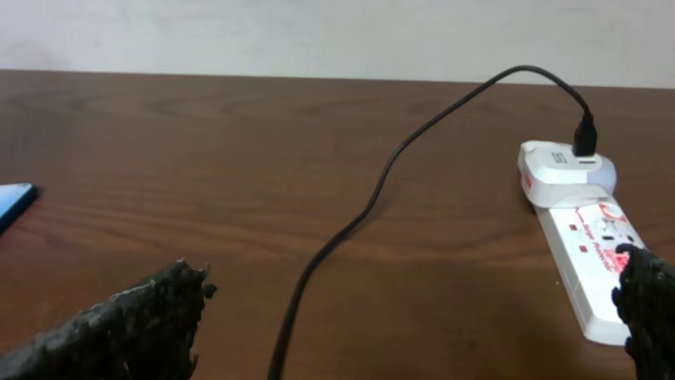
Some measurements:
**Question:** Could you tell me how far to the left or right the black plug at x=586, y=140 is from the fingers (centimeters)?
**Answer:** right 15.0 cm

**Question:** What's the sideways correction so the jaws line up with the phone at x=11, y=197 (centimeters)?
**Answer:** left 34.0 cm

**Question:** Lateral shift needed to align the end effector with the white adapter at x=567, y=183 (centimeters)?
**Answer:** right 13.2 cm

**Question:** The black plug at x=586, y=140: still ahead of the fingertips after they advance 50 cm in the direction they face? Return a boolean.
**Answer:** false

